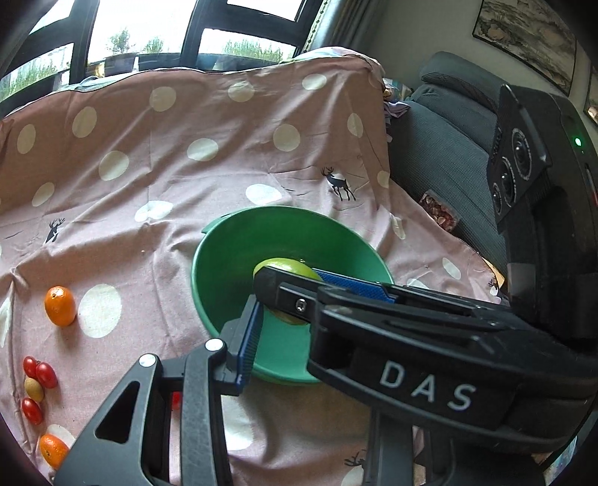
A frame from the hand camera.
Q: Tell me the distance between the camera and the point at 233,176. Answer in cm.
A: 43.2 cm.
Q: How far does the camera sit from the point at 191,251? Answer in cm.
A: 25.4 cm.
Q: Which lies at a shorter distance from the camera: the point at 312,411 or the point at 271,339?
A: The point at 312,411.
